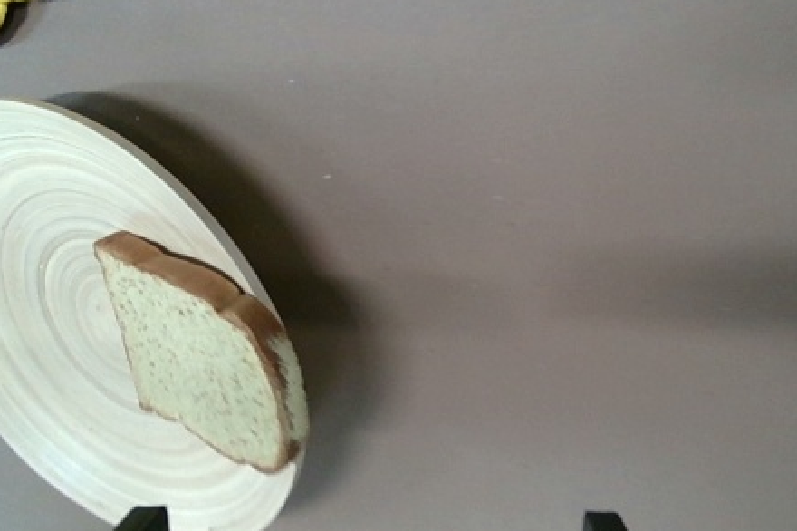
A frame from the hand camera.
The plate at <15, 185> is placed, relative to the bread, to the left in this shot.
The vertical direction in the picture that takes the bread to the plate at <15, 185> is up.
